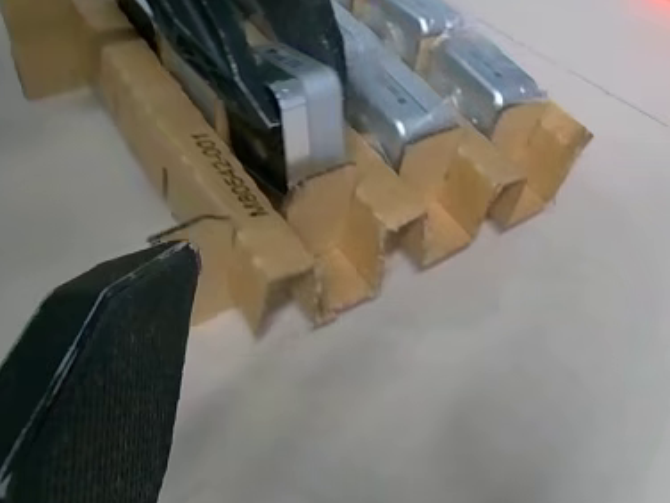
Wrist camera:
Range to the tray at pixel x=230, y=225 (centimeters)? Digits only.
21.8
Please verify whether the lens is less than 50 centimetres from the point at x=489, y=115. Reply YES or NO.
YES.
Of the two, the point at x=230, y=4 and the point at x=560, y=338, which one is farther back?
point at x=560, y=338
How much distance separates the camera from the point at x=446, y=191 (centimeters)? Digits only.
26.5
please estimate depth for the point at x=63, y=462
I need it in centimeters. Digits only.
6.5
